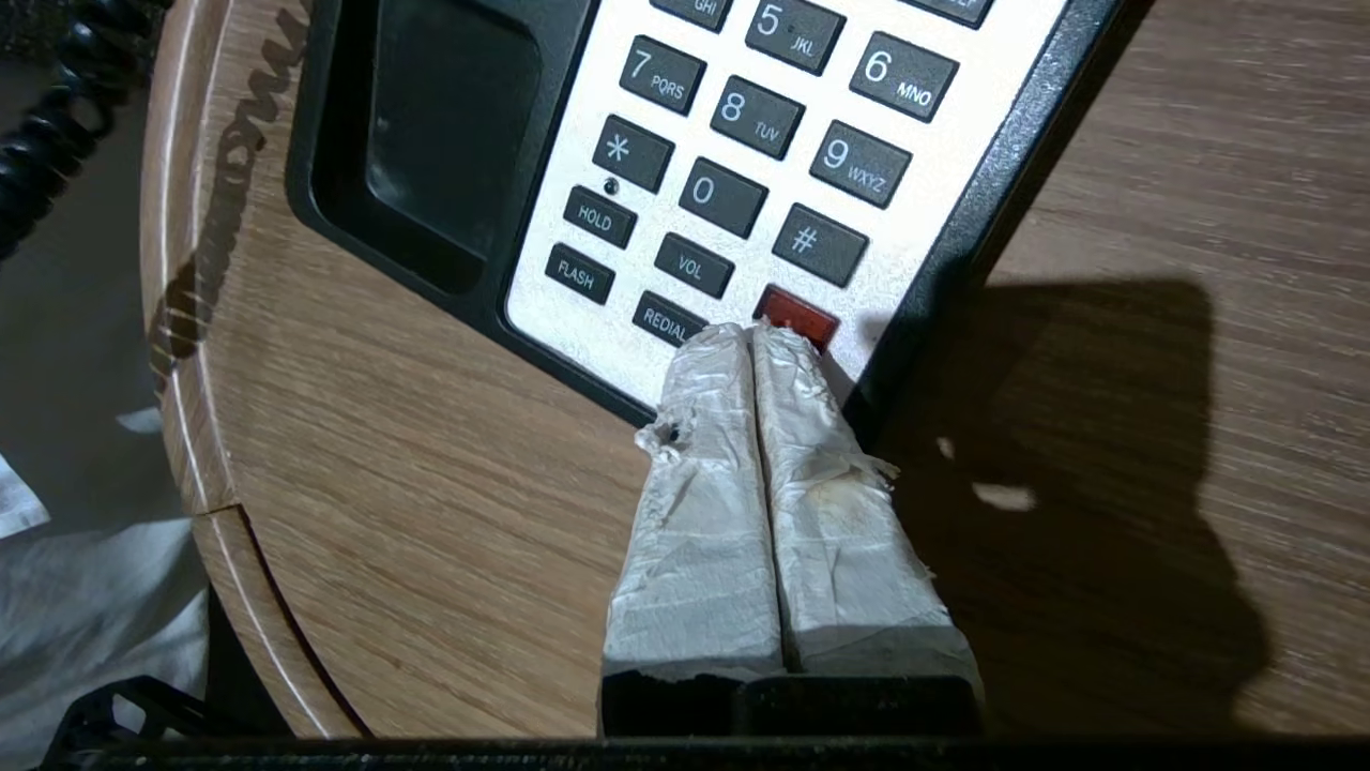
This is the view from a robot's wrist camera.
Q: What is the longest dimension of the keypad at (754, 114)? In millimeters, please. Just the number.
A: 15
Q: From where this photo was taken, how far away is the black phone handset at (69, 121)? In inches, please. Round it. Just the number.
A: 7
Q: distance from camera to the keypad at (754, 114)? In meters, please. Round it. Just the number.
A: 0.12
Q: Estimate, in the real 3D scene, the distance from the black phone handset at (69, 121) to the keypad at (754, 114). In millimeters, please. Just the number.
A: 195
